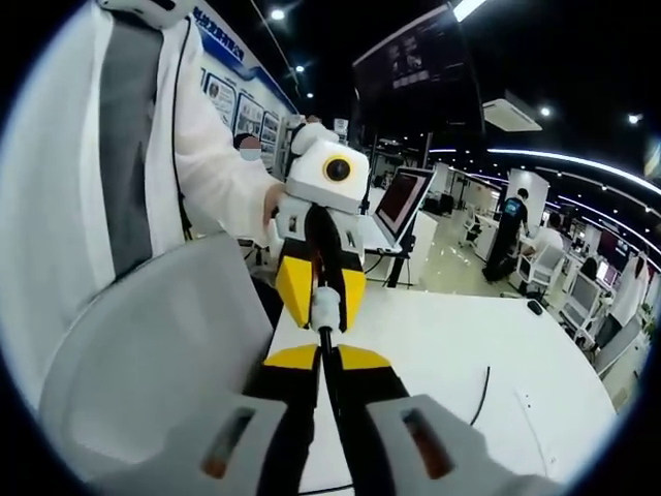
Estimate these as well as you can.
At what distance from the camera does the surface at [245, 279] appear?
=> I'd estimate 38.2 centimetres.
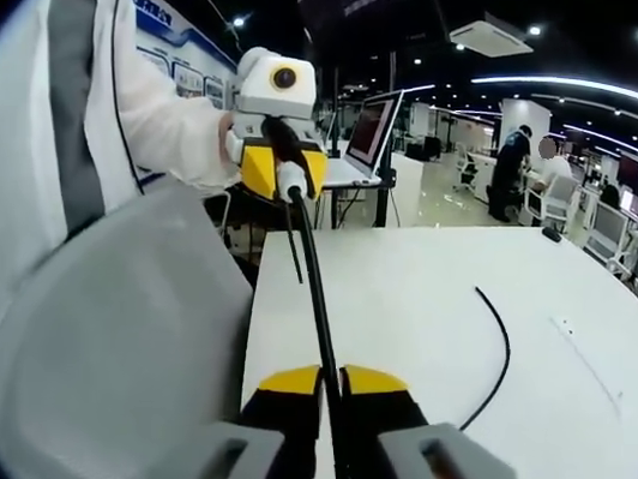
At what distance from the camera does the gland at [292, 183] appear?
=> I'd estimate 15.8 centimetres.
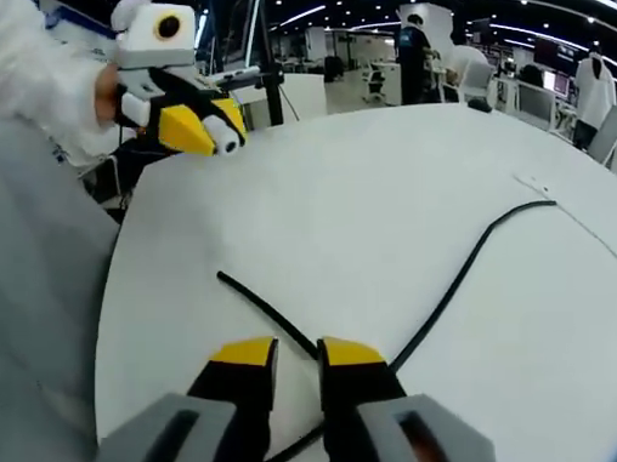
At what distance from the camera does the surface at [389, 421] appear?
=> I'd estimate 5.0 centimetres.
